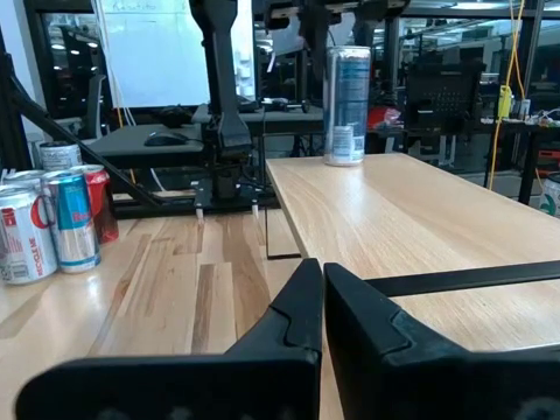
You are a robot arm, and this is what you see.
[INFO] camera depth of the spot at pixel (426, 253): 22.8 centimeters
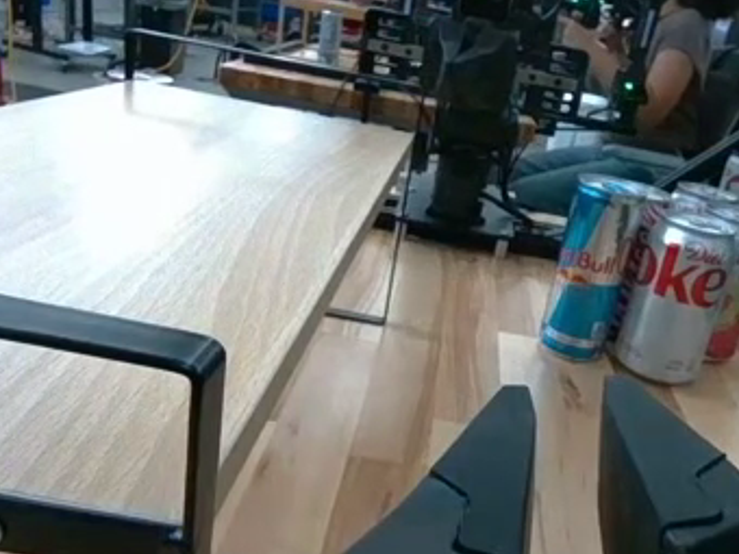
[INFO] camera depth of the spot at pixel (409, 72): 59.9 centimeters
